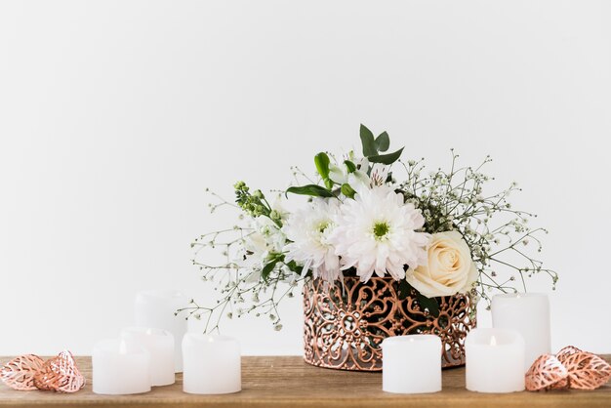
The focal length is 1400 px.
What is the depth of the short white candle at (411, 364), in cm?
119.4
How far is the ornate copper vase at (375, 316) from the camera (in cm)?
133.0
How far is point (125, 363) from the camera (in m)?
1.206
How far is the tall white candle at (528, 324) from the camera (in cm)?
129.1
